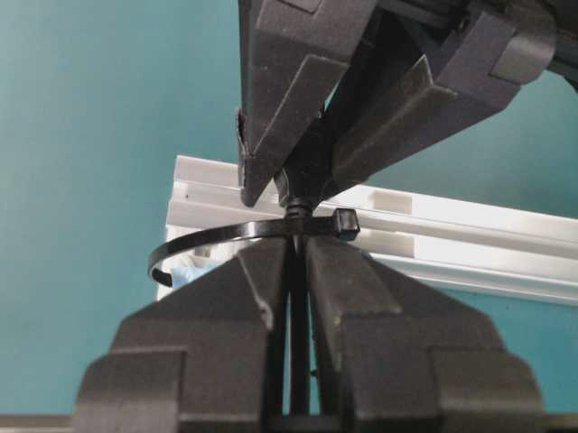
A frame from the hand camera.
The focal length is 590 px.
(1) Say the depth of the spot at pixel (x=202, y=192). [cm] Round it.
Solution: 21
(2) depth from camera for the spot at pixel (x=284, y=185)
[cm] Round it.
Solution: 14
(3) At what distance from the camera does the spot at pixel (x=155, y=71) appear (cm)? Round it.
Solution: 25
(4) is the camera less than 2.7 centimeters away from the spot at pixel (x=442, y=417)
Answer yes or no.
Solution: no
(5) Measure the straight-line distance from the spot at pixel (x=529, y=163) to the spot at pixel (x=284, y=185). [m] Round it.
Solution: 0.16
